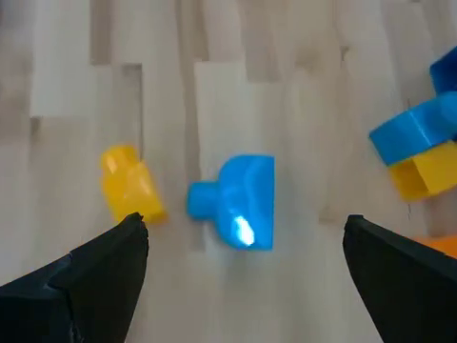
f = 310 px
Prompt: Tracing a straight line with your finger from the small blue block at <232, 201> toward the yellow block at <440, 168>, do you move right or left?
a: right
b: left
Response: a

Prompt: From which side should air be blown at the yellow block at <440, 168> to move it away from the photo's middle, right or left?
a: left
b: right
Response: a

